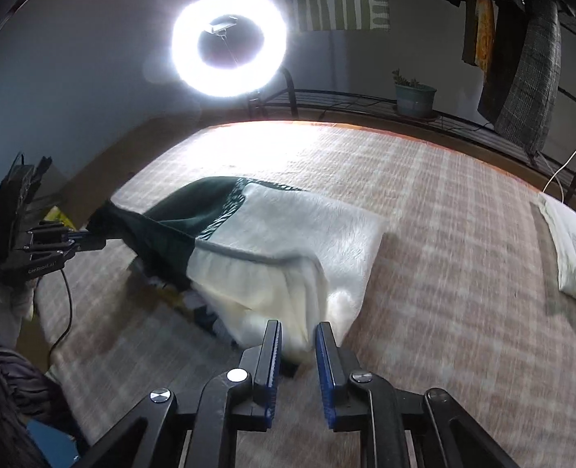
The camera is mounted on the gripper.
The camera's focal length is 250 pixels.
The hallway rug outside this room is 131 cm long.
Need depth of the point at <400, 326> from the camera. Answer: Depth: 0.203 meters.
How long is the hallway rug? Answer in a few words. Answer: 131 cm
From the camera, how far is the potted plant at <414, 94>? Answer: Close to 0.652 meters.
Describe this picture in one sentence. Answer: Black grippers reach over a table with a checked cloth, where a pale and dark green garment lies partly folded, with a bright ring light and a potted plant behind it.
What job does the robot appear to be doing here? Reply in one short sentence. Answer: It seems to be handling or folding a garment on a table.
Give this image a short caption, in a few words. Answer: Robot grippers and a garment on a table
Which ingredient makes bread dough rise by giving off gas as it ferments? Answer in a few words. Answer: Yeast
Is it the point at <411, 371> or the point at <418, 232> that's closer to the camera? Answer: It looks like the point at <411, 371> is nearer.
